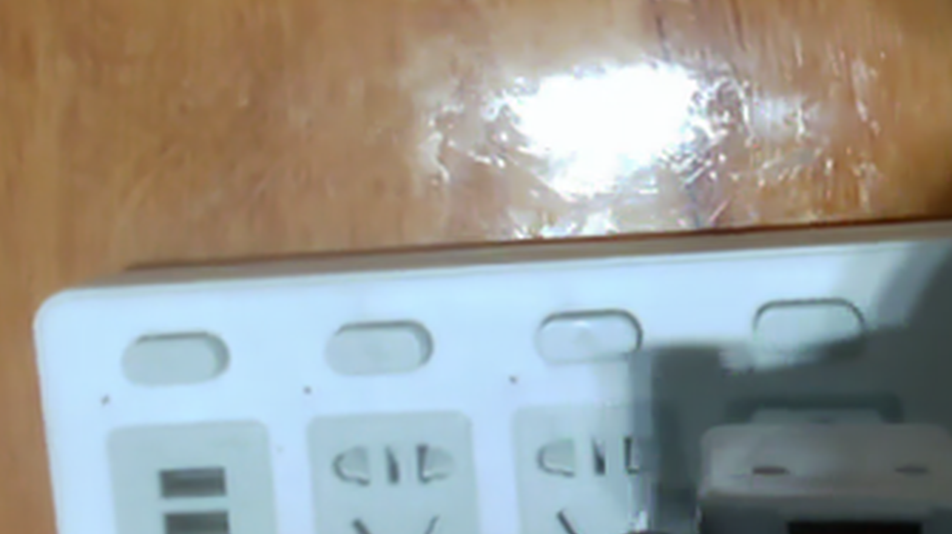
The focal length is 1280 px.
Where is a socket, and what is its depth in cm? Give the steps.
Position in the image: (387, 458)
Edges: (315, 500), (477, 489)
Span in pixels = sqrt((477 - 315)**2 + (500 - 489)**2) = 162 px
True span ~ 3.3 cm
Distance from the camera = focal length * true span / span in pixels = 1280 * 3.3 / 162 = 26.1 cm
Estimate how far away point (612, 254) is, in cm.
24.8
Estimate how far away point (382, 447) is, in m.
0.254
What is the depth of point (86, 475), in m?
0.262
